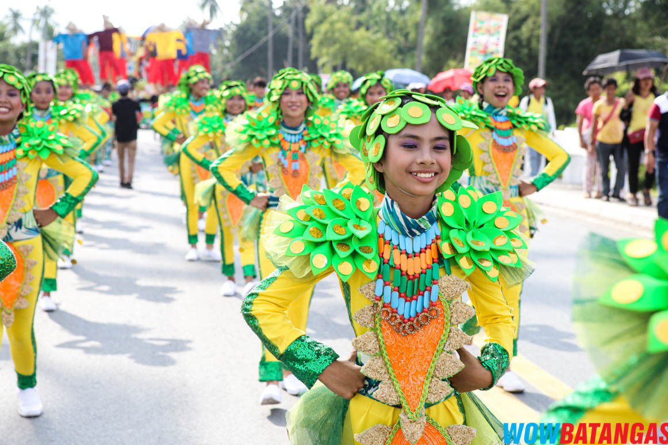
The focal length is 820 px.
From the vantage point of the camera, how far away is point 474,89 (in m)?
6.20

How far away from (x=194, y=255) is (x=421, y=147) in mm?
8334

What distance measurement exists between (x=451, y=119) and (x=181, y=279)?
7192 millimetres

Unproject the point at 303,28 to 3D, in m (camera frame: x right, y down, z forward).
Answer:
(-2.84, -18.20, 77.39)

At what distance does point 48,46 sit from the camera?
39.5 metres

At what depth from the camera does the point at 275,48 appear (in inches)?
3123

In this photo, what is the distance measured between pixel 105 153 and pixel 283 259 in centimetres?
2346

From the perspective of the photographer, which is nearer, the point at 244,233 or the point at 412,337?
the point at 412,337

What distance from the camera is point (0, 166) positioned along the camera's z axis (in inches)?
197

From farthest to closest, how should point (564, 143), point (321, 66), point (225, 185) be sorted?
point (321, 66)
point (564, 143)
point (225, 185)

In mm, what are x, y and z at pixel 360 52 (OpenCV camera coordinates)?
(1545, -10051, 48653)

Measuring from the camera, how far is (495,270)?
9.24 ft

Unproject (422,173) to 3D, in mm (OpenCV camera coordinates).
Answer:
(298, -164, 2766)

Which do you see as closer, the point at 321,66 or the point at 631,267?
the point at 631,267

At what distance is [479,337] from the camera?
710 cm

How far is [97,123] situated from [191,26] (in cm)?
3061

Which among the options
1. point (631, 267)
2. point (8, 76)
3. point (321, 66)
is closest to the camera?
point (631, 267)

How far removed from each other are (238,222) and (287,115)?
3.12 meters

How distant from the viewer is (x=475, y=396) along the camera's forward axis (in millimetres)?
2974

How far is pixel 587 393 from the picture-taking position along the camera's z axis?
184 cm

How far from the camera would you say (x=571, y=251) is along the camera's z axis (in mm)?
10878

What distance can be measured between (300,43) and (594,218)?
46362mm

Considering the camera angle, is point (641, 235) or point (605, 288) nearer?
point (605, 288)
